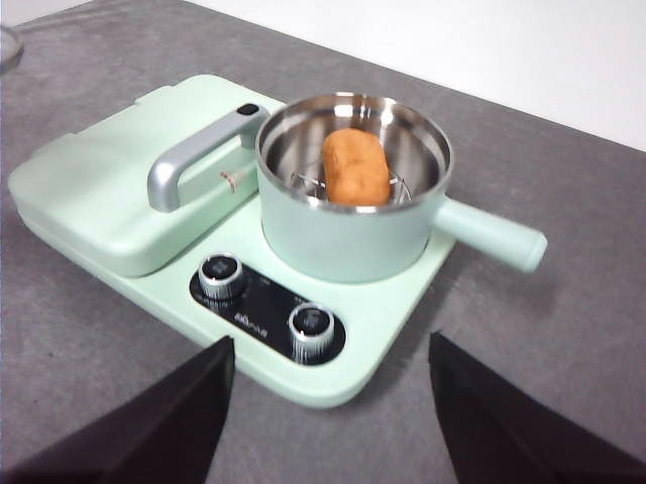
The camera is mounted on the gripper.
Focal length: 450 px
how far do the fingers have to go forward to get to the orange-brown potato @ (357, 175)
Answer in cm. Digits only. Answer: 24.0
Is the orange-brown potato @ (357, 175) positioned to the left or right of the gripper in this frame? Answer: right
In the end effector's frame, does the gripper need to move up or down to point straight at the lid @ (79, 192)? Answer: down
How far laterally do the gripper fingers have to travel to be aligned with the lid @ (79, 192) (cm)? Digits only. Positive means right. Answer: -20.8
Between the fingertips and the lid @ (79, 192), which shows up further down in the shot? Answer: the fingertips
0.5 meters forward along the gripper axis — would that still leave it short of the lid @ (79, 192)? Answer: no
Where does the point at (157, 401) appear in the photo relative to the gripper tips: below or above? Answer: below
